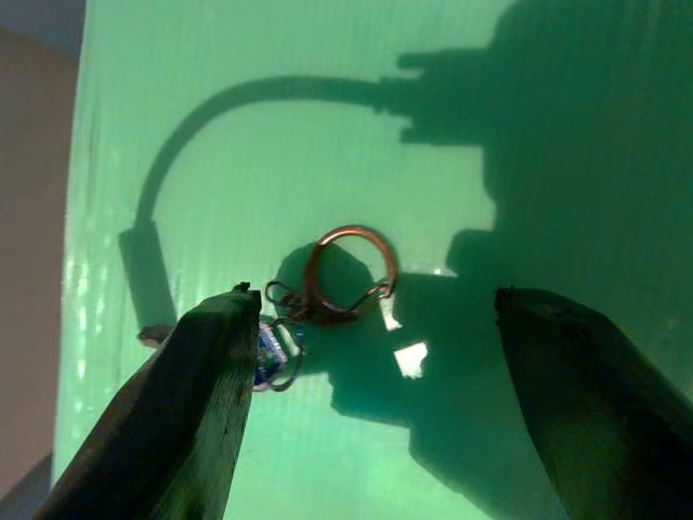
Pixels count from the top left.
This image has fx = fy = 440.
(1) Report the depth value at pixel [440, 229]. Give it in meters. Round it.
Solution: 0.11 m
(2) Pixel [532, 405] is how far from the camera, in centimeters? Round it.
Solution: 9 cm
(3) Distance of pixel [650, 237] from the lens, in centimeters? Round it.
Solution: 10 cm
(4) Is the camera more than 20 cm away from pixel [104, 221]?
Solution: no
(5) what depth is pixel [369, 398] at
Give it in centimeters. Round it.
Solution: 12 cm
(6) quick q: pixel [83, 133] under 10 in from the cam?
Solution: yes
